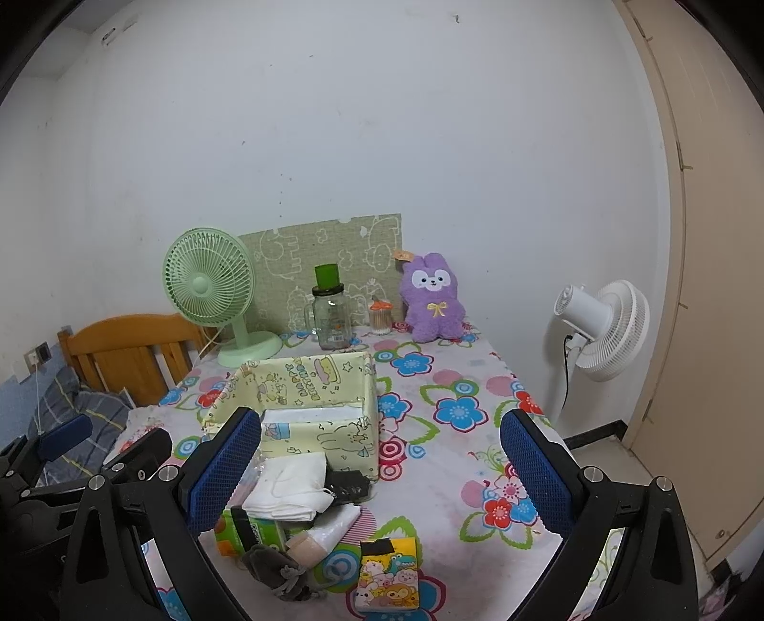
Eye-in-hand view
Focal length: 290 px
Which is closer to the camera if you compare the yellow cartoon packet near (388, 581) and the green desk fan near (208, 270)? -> The yellow cartoon packet.
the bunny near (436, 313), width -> 11.8 cm.
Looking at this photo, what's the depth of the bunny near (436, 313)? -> 63.2 cm.
